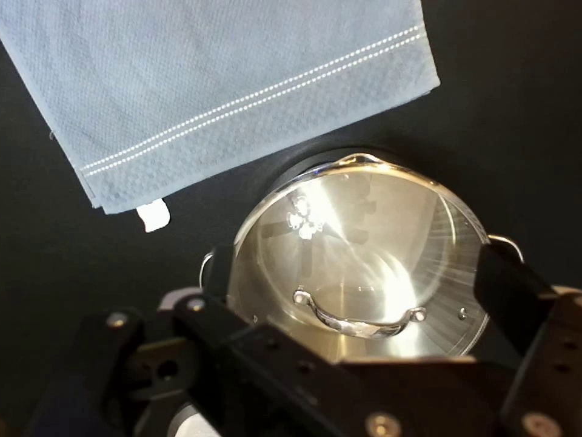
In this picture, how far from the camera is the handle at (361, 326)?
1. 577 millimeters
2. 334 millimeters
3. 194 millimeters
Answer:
1
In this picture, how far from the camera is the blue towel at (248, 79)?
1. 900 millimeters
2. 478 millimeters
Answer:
2
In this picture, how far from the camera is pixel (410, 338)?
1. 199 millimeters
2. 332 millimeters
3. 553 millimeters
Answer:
3
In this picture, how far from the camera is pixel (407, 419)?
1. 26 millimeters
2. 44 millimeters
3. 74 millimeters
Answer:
3
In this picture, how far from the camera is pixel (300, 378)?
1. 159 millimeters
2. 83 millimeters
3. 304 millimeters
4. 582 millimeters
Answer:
2
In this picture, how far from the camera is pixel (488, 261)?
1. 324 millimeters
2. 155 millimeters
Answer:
2
